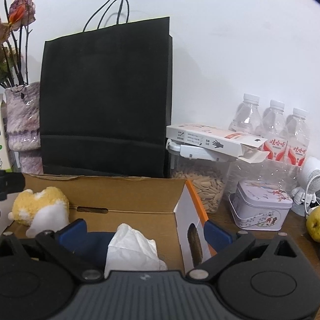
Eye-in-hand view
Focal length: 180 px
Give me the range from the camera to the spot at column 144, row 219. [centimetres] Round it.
Approx. 29 cm.
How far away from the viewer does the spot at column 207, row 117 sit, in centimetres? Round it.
Approx. 37 cm.
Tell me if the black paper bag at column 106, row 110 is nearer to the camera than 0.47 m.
Yes.
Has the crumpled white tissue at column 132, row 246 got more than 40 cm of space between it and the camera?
No.
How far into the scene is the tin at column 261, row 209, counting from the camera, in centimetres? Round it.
Approx. 26 cm.
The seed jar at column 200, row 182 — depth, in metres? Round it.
Approx. 0.30 m.
